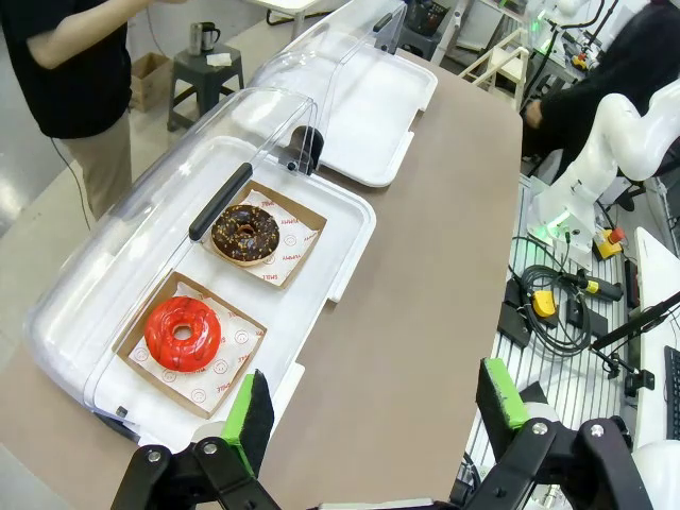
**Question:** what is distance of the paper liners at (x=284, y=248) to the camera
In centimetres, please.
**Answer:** ~53 cm.

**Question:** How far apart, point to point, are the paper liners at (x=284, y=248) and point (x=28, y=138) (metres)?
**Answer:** ~1.81 m.

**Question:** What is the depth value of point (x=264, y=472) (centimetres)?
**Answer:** ~39 cm.

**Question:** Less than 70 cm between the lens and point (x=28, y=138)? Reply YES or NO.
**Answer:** NO.

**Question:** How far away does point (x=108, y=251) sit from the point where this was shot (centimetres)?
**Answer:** ~31 cm.

